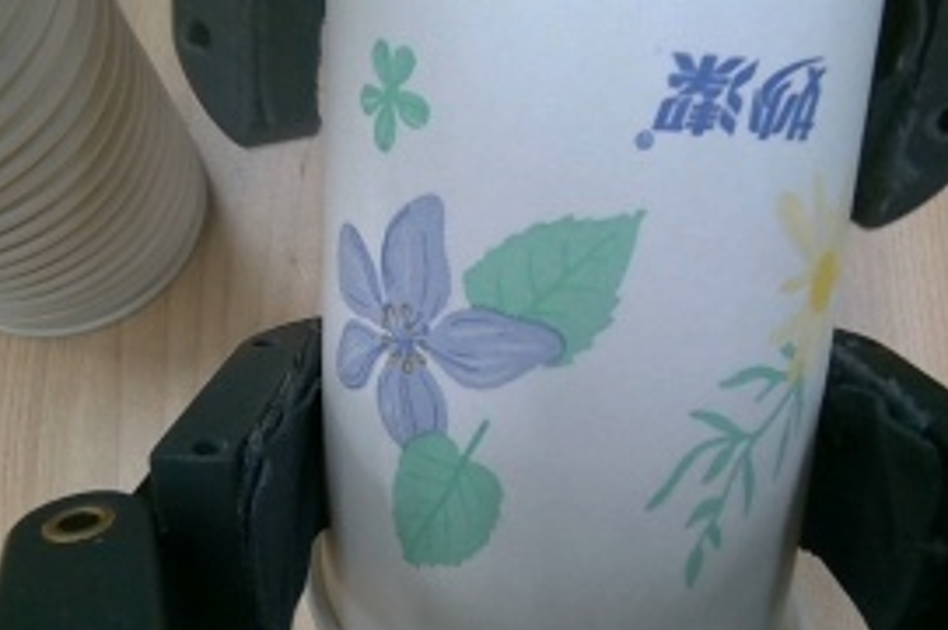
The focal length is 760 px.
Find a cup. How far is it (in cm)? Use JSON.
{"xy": [596, 96], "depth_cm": 6.0}
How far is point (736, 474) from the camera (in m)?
0.07
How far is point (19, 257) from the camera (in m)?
0.14
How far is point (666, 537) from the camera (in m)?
0.07
